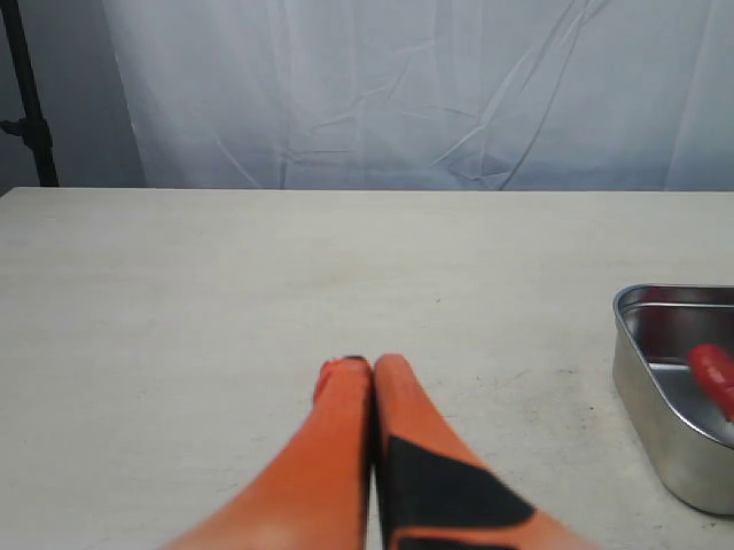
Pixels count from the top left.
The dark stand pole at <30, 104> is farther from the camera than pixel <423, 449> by 62 centimeters.
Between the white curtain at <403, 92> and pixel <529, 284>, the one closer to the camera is pixel <529, 284>.
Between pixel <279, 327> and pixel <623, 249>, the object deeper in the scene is pixel <623, 249>.
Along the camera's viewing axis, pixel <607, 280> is 52 centimeters out.
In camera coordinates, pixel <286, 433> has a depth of 36 centimeters.
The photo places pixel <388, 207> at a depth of 65 centimeters.
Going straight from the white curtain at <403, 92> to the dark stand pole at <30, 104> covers 46 centimeters.
